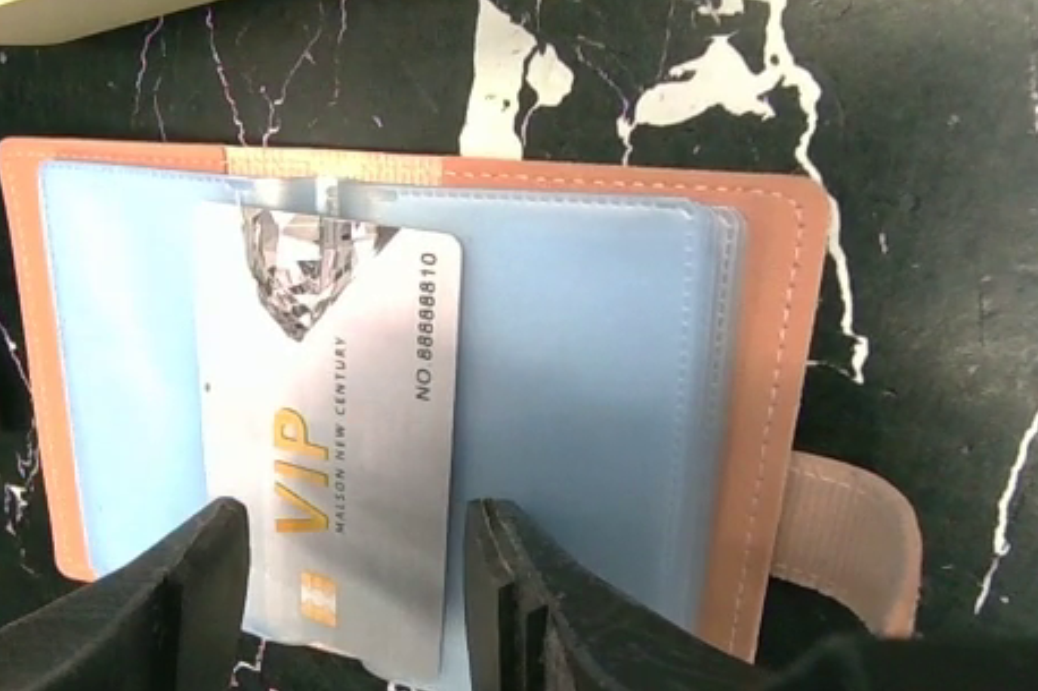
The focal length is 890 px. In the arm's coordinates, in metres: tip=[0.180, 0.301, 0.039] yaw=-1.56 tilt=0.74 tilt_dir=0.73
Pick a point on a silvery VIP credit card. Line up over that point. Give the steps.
Silvery VIP credit card: at (334, 427)
Where the gripper would land: (402, 480)
Gap right in the picture ≈ -0.014 m
Gap up in the picture ≈ 0.008 m
Picture right, in the arm's axes = (cos(yaw), sin(yaw)) = (cos(-1.56), sin(-1.56)) = (0.011, -1.000)
Picture up, in the arm's axes = (-sin(yaw), cos(yaw)) = (1.000, 0.011)
Move = gap right × picture right + gap up × picture up = -0.014 × (0.011, -1.000) + 0.008 × (1.000, 0.011) = (0.008, 0.014) m
New position = tip + move = (0.180, 0.301) + (0.008, 0.014) = (0.188, 0.315) m
Length of the move = √(0.008² + 0.014²) = 0.016 m
Lined up before moving (within 0.02 m)? 0.016 < 0.02, so yes
